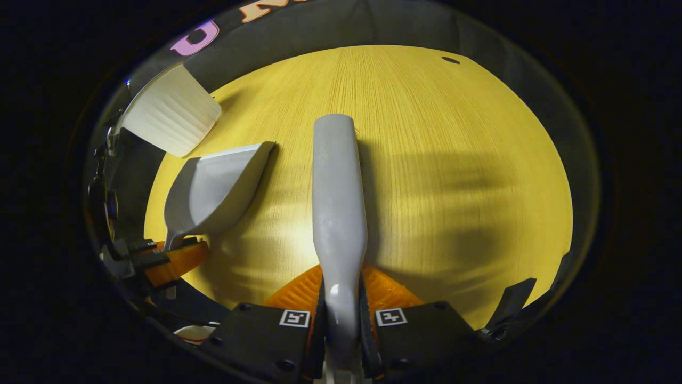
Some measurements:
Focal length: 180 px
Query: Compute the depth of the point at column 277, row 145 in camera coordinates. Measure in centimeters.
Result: Approximately 18.9 centimeters
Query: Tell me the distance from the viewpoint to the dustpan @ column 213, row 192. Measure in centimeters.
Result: Approximately 19.5 centimeters
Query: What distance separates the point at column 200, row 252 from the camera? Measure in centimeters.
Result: Approximately 15.3 centimeters
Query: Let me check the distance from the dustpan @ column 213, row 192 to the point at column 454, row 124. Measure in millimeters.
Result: Approximately 317 millimeters
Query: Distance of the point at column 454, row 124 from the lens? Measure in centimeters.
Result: Approximately 14.6 centimeters
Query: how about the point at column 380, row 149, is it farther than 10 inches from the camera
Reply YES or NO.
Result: NO
